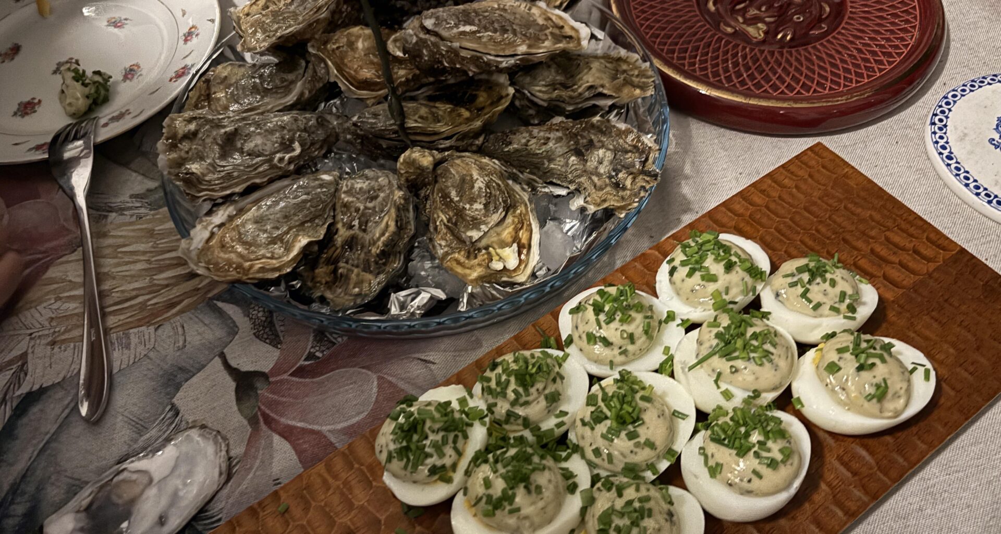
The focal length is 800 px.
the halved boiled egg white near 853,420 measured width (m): 0.04
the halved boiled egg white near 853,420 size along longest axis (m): 0.06
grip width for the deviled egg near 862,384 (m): 0.04
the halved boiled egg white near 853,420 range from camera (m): 0.31
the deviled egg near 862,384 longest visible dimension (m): 0.06
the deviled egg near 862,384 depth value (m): 0.31
